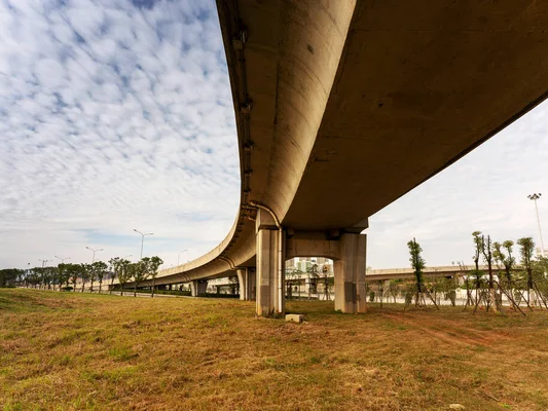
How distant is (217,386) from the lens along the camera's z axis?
7.92 meters

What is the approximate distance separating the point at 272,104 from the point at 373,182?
217 inches

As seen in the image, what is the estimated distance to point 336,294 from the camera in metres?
25.9

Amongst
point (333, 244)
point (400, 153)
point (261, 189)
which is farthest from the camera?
point (333, 244)

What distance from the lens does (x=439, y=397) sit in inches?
288

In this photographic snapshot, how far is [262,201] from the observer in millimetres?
23372

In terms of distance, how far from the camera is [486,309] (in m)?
26.6

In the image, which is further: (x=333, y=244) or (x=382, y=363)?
(x=333, y=244)

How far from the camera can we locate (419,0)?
5248 millimetres

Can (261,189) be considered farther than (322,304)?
No

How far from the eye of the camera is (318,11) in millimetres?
6552

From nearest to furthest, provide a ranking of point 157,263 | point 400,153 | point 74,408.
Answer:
point 74,408 < point 400,153 < point 157,263

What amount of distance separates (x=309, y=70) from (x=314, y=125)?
1.87 metres

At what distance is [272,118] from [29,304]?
2616 centimetres

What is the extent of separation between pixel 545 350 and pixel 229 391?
11.6m

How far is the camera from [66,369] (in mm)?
9475

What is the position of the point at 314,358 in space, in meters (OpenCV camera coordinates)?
(1.23, 4.68, 10.73)

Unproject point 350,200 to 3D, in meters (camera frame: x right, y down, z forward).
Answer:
(3.67, -0.22, 16.84)

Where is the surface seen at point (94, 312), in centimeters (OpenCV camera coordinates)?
(-1188, 710, 2332)

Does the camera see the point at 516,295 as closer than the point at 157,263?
Yes

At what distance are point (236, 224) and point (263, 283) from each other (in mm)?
8827

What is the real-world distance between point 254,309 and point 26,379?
71.4ft

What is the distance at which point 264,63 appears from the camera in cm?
887
